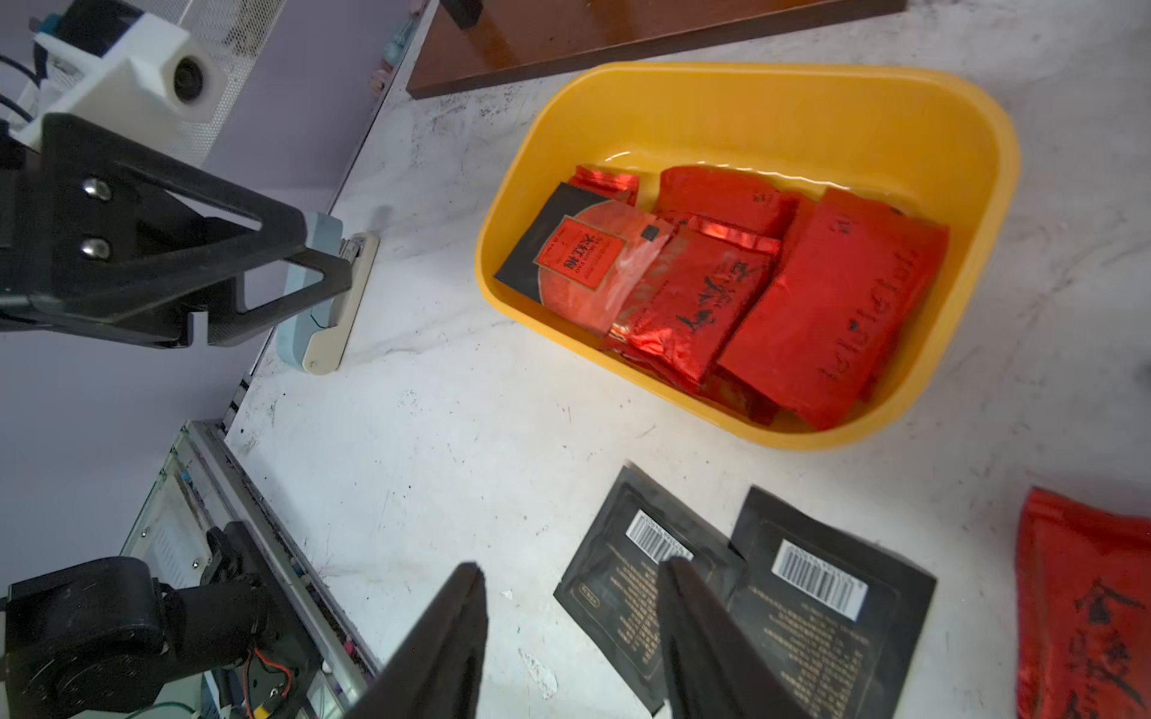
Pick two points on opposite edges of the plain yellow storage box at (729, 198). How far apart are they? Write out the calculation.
Real size ≈ 24.7 cm
Opposite edges: (544, 109), (963, 312)
Size in the image = √((963 - 544)² + (312 - 109)²) = 466 px
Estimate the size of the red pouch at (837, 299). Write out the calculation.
Real size ≈ 9.8 cm
Opposite edges: (774, 400), (893, 211)
Size in the image = √((893 - 774)² + (400 - 211)²) = 223 px
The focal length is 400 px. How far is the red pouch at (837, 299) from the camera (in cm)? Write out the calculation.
Distance = focal length · real size / size in the image = 400 · 9.8 / 223 = 17.6 cm
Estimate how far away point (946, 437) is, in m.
0.185
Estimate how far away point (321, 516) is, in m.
0.374
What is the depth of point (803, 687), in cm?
18.3
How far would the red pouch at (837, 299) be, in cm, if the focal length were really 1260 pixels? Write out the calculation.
Distance = focal length · real size / size in the image = 1260 · 9.8 / 223 = 55.4 cm
